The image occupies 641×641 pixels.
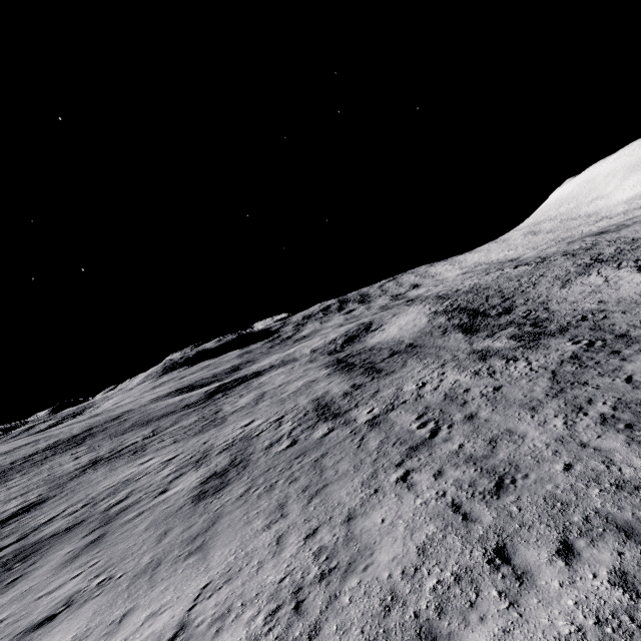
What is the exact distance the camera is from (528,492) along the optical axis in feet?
24.8

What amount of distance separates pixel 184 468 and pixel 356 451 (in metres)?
11.8

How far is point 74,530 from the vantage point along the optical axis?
15547 mm

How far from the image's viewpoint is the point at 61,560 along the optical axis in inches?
505

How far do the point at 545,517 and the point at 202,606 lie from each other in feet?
25.9

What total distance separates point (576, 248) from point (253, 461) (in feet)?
227

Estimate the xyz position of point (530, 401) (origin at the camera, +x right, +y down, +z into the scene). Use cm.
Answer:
(835, 321, 1276)

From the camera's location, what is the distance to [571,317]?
25.2m

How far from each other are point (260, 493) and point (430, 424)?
24.7ft

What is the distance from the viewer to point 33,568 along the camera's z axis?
12977mm

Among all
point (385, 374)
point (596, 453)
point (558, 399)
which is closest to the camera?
point (596, 453)

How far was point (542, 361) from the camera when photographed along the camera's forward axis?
55.5ft

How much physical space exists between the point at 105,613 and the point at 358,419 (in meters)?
12.1

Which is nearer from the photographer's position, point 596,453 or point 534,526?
point 534,526

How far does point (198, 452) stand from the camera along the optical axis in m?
21.7

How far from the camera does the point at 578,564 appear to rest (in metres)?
5.39

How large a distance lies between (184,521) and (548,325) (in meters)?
27.6

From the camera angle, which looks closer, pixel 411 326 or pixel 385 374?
pixel 385 374

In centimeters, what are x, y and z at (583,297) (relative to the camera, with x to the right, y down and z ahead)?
(2498, -214, 3045)

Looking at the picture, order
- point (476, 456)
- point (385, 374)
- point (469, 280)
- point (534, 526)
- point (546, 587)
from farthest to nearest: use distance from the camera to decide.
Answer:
point (469, 280)
point (385, 374)
point (476, 456)
point (534, 526)
point (546, 587)

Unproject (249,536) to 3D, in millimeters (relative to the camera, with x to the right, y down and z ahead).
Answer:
(-2179, 6661, 9891)

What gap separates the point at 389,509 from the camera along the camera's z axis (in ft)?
28.7

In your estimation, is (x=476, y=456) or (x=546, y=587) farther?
(x=476, y=456)
